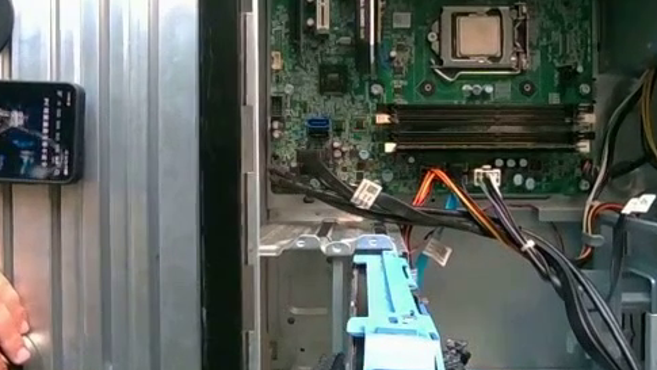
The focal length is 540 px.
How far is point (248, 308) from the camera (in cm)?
25.4
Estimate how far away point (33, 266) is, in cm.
42.6
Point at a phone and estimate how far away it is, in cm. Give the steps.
Pixel: (4, 132)
Edge pixels: (2, 181), (5, 81)
Apparent size = √((5 - 2)² + (181 - 81)²) = 100 px
Real size ≈ 7.8 cm
Distance from the camera = focal length · real size / apparent size = 540 · 7.8 / 100 = 42.1 cm
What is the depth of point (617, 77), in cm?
41.3
